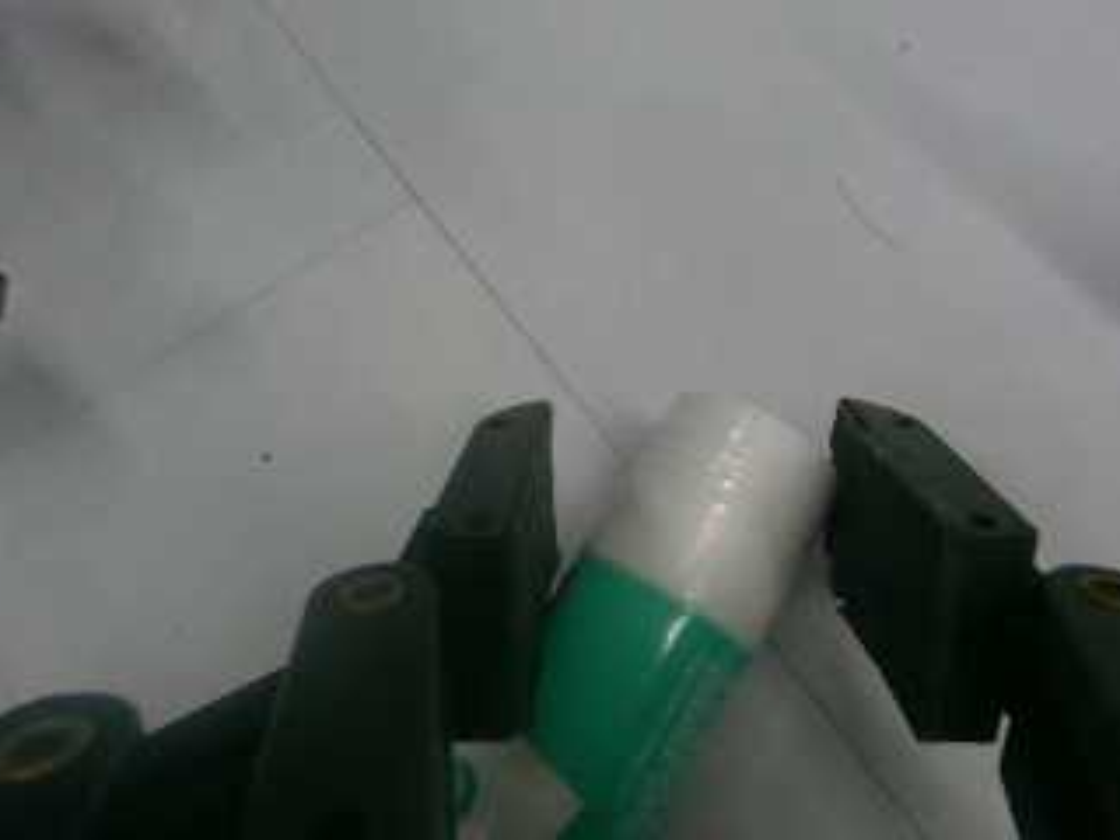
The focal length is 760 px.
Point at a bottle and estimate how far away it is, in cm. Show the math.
Location: (680, 579)
Opposite edges: (568, 782), (771, 414)
Apparent size = √((771 - 568)² + (782 - 414)²) = 420 px
True size ≈ 4.7 cm
Depth = focal length · true size / apparent size = 760 · 4.7 / 420 = 8.5 cm
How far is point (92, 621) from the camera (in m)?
0.11
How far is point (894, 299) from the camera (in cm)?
12.3
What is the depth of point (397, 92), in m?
0.14
